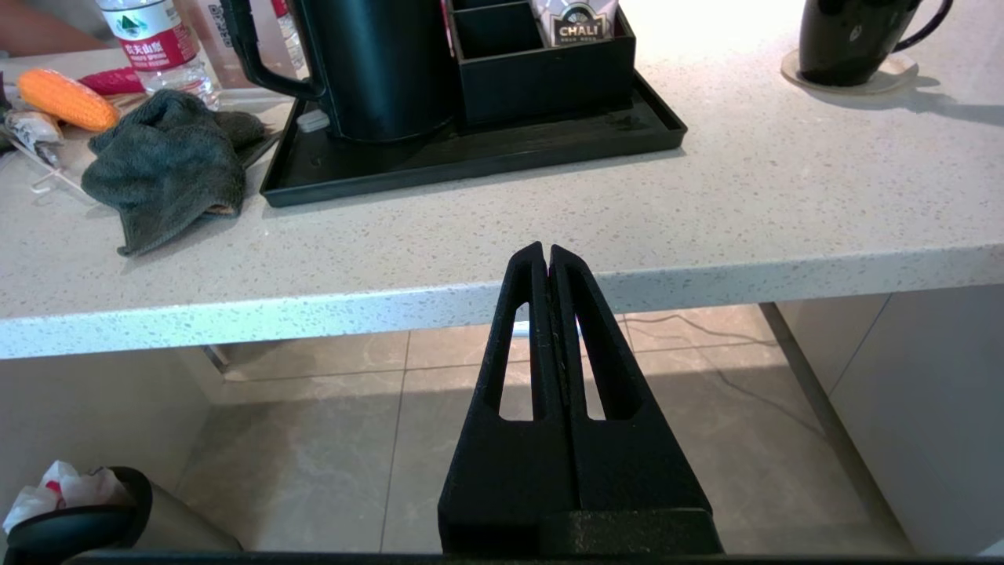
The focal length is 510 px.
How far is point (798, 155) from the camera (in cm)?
41.0
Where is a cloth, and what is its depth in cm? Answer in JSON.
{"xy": [169, 160], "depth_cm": 44.4}
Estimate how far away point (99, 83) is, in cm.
59.5
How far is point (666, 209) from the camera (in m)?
0.377
